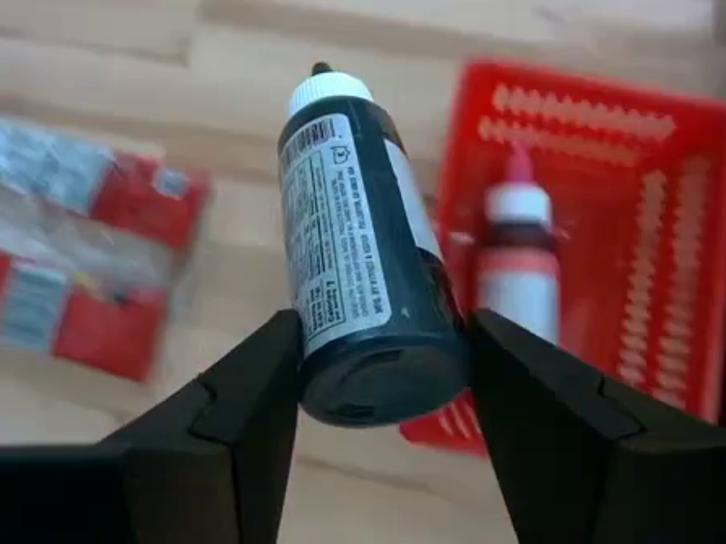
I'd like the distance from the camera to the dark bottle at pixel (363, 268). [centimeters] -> The camera is 10.5cm from the dark bottle at pixel (363, 268).
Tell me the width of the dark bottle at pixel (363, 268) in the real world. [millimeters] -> Best guess: 33mm.
